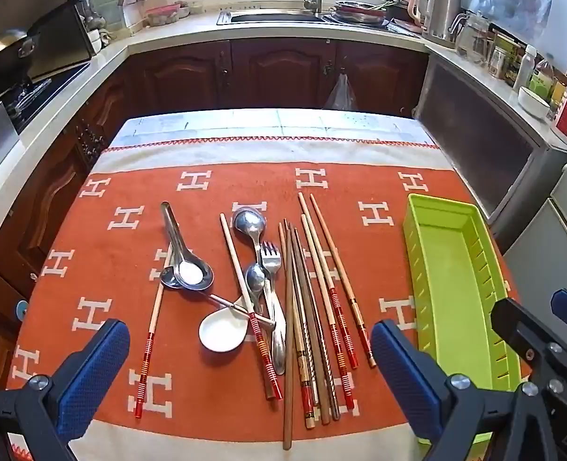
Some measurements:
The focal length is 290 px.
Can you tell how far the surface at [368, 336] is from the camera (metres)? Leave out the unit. 0.279
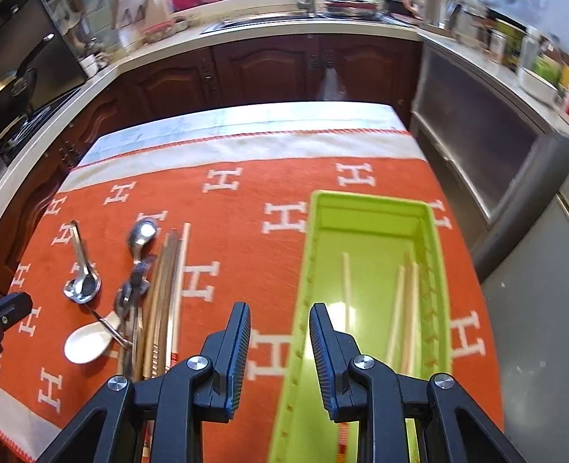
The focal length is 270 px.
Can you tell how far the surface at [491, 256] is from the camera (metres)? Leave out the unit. 0.607
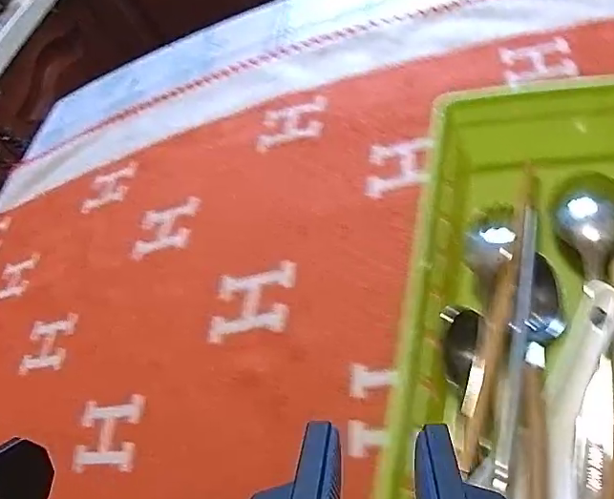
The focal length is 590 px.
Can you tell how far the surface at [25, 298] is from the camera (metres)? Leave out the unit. 0.447
